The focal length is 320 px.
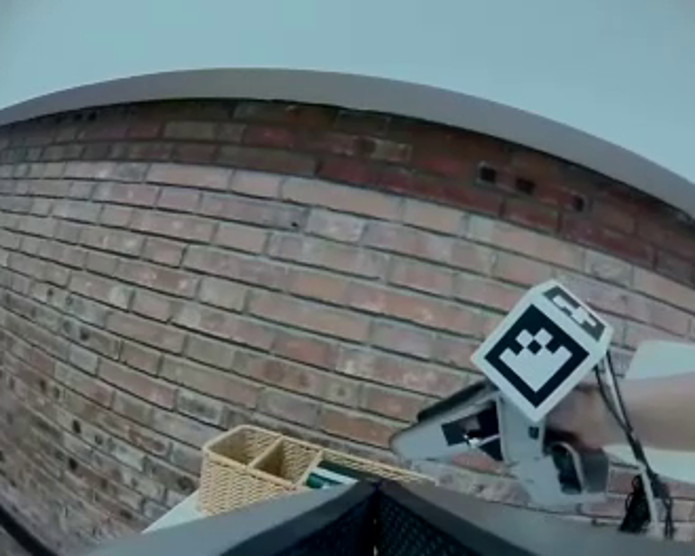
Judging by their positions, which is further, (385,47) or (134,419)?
(134,419)

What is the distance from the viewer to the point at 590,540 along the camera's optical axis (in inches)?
1.91

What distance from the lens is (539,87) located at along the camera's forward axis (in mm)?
457

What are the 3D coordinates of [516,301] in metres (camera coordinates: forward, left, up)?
(0.537, -0.309, -0.036)

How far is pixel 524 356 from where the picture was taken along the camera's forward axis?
18.4 centimetres

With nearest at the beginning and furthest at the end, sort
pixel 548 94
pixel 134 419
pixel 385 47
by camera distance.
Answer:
1. pixel 548 94
2. pixel 385 47
3. pixel 134 419

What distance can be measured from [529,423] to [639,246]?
2.015ft

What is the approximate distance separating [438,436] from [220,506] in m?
0.298

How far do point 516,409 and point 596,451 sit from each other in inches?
3.30

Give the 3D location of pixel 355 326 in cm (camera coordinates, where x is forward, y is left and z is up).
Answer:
(57.3, -1.5, -8.8)

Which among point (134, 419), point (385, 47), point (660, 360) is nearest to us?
point (660, 360)

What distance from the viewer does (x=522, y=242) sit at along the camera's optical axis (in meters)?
0.556

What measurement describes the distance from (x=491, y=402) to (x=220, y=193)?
65.5cm

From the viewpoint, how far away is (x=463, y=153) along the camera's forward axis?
1.979ft

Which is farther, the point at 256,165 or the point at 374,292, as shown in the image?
the point at 256,165

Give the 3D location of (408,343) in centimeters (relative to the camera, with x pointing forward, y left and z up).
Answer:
(55.3, -10.9, -11.6)

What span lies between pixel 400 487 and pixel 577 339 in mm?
150

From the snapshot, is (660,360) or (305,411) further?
(305,411)

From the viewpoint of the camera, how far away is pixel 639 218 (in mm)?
526

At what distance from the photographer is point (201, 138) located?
2.306ft

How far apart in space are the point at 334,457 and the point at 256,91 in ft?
2.278

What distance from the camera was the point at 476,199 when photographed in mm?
583

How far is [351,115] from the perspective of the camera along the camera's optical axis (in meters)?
0.653
